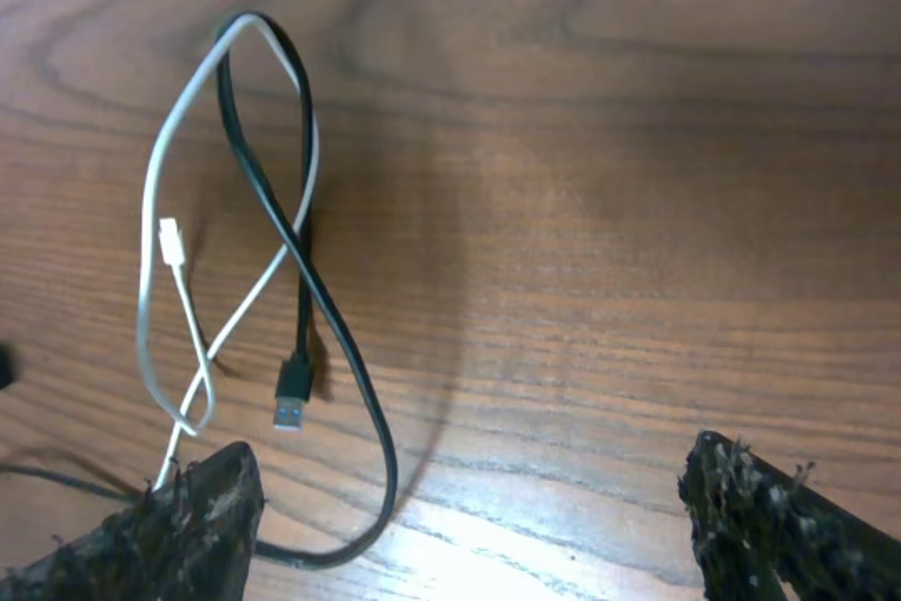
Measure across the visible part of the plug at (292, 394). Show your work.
True size ≈ 3.3 cm
Edges: (284, 428), (301, 357)
Size in the image = √((301 − 284)² + (428 − 357)²) = 73 px
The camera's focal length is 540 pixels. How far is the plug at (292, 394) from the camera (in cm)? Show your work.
Distance = focal length × true size ÷ size in the image = 540 × 3.3 ÷ 73 = 24.4 cm
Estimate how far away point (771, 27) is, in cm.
20.9
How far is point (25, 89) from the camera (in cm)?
32.8
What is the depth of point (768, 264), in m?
0.205
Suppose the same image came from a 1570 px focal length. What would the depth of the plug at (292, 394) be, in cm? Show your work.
Distance = focal length × true size ÷ size in the image = 1570 × 3.3 ÷ 73 = 71.0 cm
